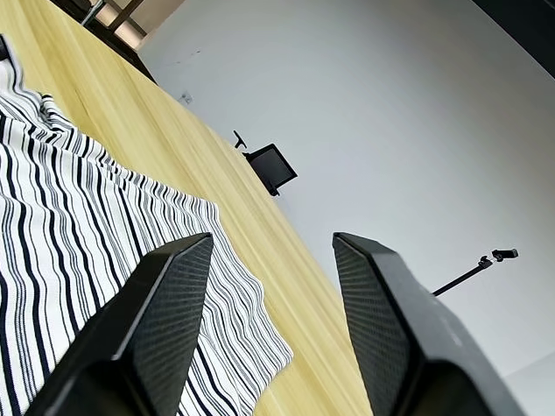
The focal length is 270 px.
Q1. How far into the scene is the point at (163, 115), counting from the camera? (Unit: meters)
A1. 0.580 meters

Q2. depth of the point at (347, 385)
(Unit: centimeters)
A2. 42.6 centimeters

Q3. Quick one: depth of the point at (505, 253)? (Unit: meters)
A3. 0.975 meters

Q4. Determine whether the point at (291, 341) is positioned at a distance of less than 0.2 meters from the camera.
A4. no

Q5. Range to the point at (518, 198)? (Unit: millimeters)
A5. 2051 millimeters

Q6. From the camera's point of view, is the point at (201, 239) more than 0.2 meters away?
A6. no

